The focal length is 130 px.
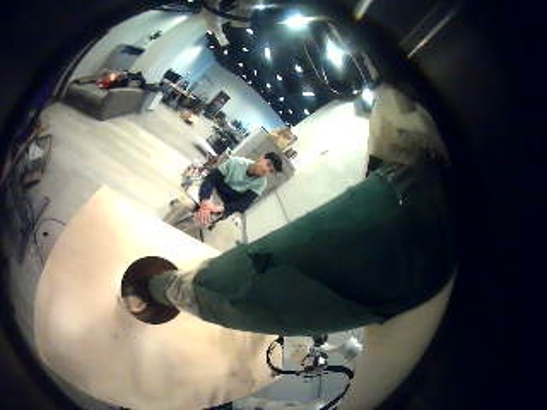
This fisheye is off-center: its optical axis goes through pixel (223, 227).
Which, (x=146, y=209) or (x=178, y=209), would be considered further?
(x=146, y=209)

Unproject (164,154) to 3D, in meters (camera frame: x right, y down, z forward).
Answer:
(-1.051, -1.267, 1.897)

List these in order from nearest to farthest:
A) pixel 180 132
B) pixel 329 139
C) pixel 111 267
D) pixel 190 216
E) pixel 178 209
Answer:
pixel 111 267, pixel 178 209, pixel 190 216, pixel 329 139, pixel 180 132

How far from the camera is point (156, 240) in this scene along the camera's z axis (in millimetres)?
468

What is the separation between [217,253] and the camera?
67.9 centimetres

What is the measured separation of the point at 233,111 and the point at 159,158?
15.235ft

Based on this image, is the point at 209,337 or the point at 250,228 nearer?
the point at 209,337

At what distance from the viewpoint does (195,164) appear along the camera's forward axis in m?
2.024

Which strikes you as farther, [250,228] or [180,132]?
[180,132]

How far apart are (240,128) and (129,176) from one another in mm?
4455

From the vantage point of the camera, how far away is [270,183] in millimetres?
2181

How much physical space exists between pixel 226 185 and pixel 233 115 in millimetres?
5324

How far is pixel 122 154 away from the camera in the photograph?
4.086 ft

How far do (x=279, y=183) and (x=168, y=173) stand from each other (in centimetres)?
190.0

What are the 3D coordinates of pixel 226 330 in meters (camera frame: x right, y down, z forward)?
(0.003, 0.456, 0.468)

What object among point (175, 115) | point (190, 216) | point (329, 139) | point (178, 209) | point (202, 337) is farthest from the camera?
point (175, 115)

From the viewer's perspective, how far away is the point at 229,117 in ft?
14.185

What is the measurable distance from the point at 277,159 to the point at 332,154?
152.9 cm

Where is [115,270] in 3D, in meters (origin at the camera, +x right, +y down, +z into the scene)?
(-0.345, 0.135, 0.308)

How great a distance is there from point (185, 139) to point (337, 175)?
3.348m

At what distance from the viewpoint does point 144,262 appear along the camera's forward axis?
16.6cm

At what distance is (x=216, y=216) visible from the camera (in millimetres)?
1121

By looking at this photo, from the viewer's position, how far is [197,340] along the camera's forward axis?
0.366m
